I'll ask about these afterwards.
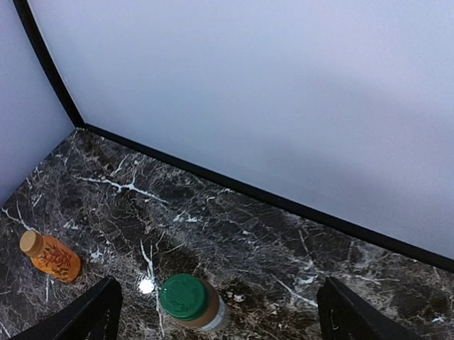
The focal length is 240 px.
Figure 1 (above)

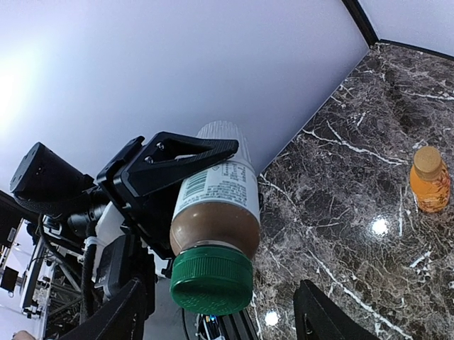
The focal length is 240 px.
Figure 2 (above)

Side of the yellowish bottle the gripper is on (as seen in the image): left
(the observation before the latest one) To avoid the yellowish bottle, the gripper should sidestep right.
